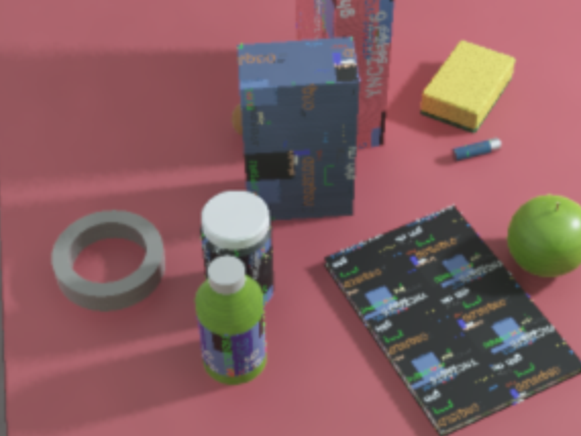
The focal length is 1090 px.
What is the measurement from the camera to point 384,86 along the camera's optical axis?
110.5 centimetres

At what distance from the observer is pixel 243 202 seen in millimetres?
970

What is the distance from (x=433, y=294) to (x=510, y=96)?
0.987ft

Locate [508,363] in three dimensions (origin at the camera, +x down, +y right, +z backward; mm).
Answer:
(129, 193, -972)

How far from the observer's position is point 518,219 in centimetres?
102.2

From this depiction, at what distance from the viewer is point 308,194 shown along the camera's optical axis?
107.6 cm

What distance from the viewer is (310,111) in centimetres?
99.2

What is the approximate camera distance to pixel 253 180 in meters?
1.055

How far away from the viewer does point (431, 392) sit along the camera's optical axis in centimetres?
95.3

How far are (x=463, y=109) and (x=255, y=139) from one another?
0.863 feet

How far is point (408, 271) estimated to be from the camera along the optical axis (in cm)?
104.2

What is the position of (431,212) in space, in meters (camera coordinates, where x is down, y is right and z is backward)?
(-0.005, 0.141, -1.106)
